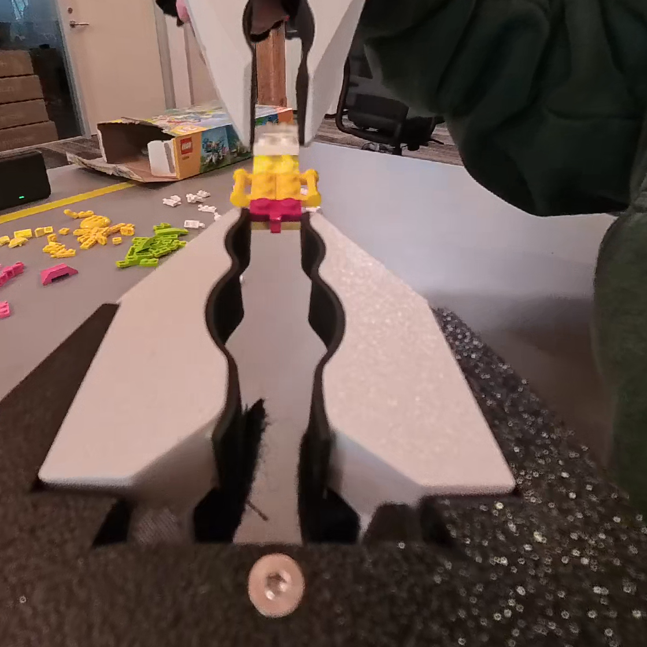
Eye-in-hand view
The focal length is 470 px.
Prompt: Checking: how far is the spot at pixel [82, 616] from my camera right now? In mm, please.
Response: 49 mm.

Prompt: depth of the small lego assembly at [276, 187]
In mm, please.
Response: 145 mm.

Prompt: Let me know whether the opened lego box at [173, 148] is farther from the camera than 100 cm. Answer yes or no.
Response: No.

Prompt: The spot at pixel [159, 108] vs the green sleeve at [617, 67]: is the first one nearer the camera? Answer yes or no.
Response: No.

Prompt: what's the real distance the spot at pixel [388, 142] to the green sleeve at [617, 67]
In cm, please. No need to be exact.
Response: 211 cm.

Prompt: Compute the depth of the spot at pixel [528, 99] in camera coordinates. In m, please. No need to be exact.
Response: 0.29 m.

